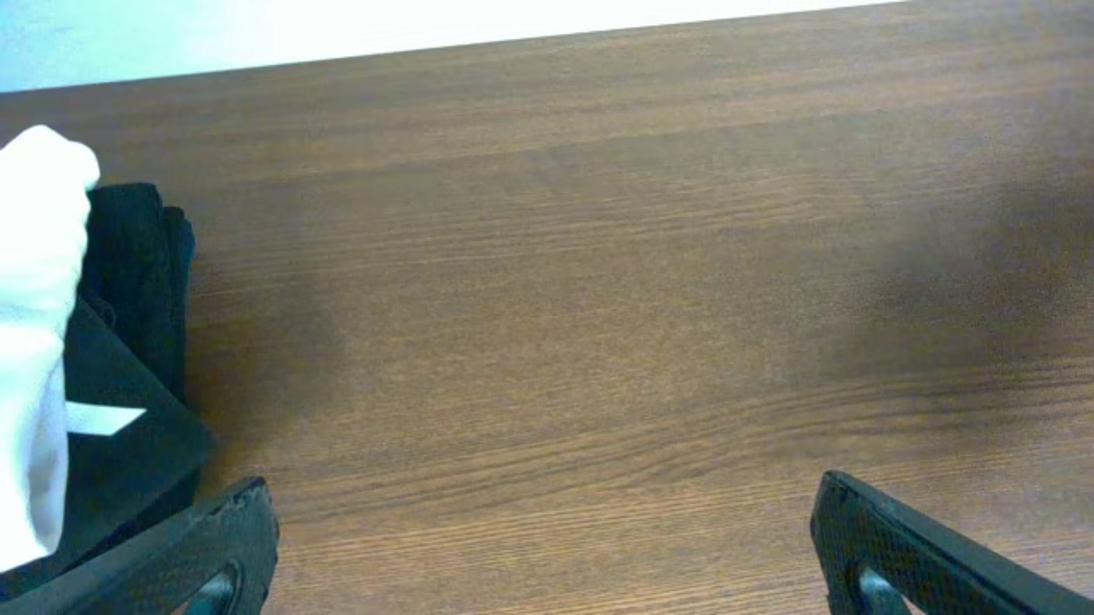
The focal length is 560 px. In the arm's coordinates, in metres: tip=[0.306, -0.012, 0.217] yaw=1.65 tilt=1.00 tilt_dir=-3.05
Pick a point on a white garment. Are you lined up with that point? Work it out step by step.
White garment: at (47, 164)
Where the gripper would land if lowered vertically: (557, 598)
Error right in the image ~ -0.272 m
Error up in the image ~ 0.197 m
Image right, in the arm's axes = (cos(yaw), sin(yaw)) = (cos(1.65), sin(1.65)) = (-0.079, 0.997)
Image up, in the arm's axes = (-sin(yaw), cos(yaw)) = (-0.997, -0.079)
Move = error right * image right + error up * image up = -0.272 * (-0.079, 0.997) + 0.197 * (-0.997, -0.079) = (-0.175, -0.287) m
New position = tip + move = (0.306, -0.012) + (-0.175, -0.287) = (0.131, -0.299) m
Distance to move = sqrt((-0.175)**2 + (-0.287)**2) = 0.336 m
Lined up (within 0.02 m)? 0.336 >= 0.02, so no
